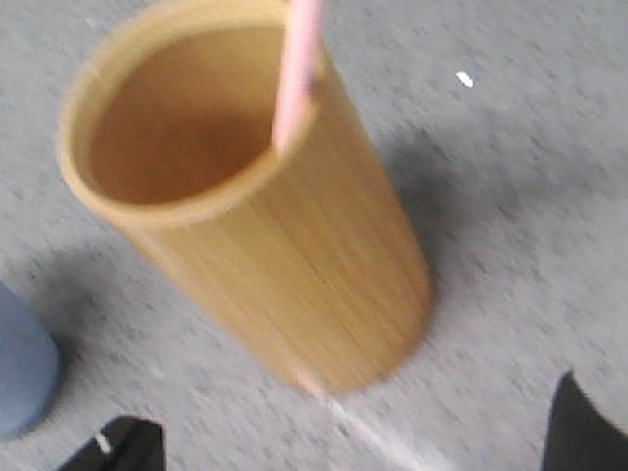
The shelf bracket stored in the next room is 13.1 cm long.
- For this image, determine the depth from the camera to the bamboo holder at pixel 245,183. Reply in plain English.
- The picture puts the bamboo holder at pixel 245,183 at a depth of 20 centimeters.
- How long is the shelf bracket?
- The shelf bracket is 13.1 cm long.
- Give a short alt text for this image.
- Bamboo-like cup holding a pink stick
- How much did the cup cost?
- The photo doesn't show what the cup cost, so I can't tell.
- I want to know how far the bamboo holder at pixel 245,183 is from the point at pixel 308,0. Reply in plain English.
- The point at pixel 308,0 lies at a distance from the bamboo holder at pixel 245,183 of about 5 centimeters.
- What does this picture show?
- A bamboo-like cup with a pink stick in it stands on a speckled grey surface, with part of a blue object at the left edge and dark gripper tips at the bottom corners.
